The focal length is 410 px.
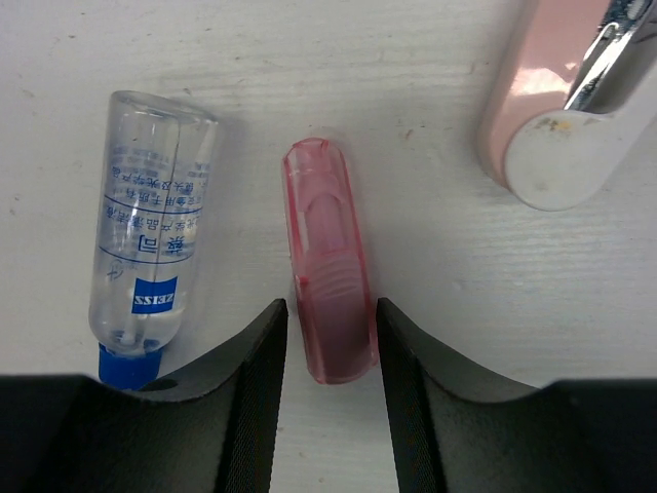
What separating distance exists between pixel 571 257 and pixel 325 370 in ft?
0.304

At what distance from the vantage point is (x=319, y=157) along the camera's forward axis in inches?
5.23

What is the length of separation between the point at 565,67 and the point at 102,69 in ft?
0.478

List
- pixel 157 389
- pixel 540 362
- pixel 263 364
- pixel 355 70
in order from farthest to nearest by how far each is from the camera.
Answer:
pixel 540 362
pixel 355 70
pixel 263 364
pixel 157 389

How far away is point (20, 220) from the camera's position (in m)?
0.165

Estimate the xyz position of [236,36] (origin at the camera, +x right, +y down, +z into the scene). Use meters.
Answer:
(-0.032, -0.070, 0.130)

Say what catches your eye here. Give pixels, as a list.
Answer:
- clear bottle (148, 248)

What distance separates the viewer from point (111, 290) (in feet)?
0.432

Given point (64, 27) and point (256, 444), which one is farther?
point (64, 27)

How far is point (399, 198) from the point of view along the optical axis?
13.8 cm

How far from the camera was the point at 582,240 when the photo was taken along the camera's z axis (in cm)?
13.2

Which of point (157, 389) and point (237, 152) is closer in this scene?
point (157, 389)

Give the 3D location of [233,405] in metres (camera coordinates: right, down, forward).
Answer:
(-0.018, 0.026, 0.069)

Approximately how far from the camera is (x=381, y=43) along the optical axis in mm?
124

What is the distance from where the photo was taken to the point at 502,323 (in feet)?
0.478

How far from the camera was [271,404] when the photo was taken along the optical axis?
10.8 centimetres

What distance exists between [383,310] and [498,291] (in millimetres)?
44

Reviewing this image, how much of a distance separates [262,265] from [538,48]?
0.110 metres
